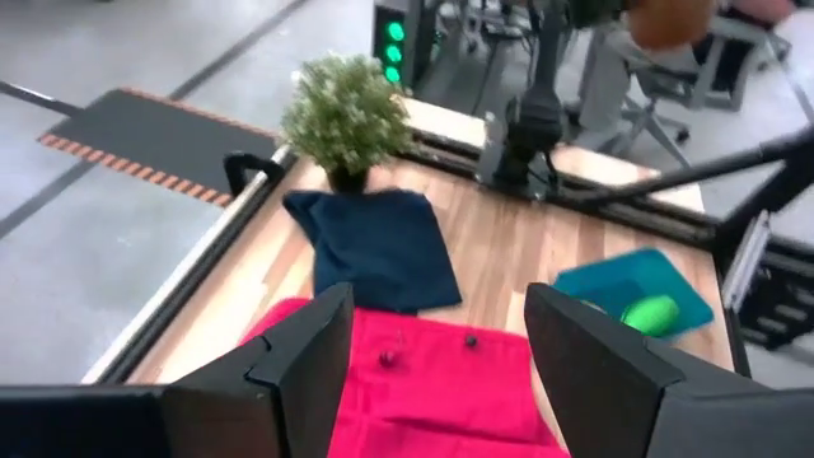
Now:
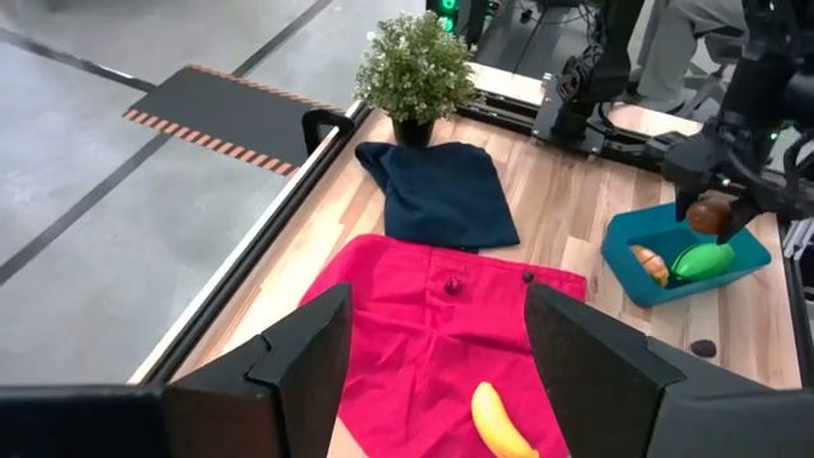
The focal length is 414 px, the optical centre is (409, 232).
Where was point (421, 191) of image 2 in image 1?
[354, 245]
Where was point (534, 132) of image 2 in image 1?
[477, 177]
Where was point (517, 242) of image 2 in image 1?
[458, 300]
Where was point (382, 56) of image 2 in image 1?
[306, 101]
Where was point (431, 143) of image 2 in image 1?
[368, 188]
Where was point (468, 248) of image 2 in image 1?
[405, 310]
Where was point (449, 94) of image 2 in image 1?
[382, 141]
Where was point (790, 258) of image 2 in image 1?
[730, 310]
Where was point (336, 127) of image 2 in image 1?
[262, 172]
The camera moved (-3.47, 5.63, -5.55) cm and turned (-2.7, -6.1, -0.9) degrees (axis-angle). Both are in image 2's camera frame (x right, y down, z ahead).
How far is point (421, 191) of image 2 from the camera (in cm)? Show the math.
In image 1: (354, 245)
Lens distortion: small
With the camera's turn undone = (354, 245) rotated by (2.7, 6.1, 0.9) degrees = (398, 225)
Shift in y = 225 - 191 = 34 px
Pixels from centre = 225 - 232 = -7 px
Depth = (focal length * move down - pixels from centre * move ahead) / shift = (414 * 5.63 - (-7) * (-5.55)) / 34 = (2330.82 - 38.85) / 34 = 2291.97 / 34 = 67.4 cm
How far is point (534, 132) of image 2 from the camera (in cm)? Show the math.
In image 1: (477, 177)
Lens distortion: small
With the camera's turn undone = (477, 177) rotated by (2.7, 6.1, 0.9) degrees = (525, 157)
Shift in y = 157 - 132 = 25 px
Pixels from centre = 157 - 232 = -75 px
Depth = (focal length * move down - pixels from centre * move ahead) / shift = (414 * 5.63 - (-75) * (-5.55)) / 25 = (2330.82 - 416.25) / 25 = 1914.57 / 25 = 76.6 cm
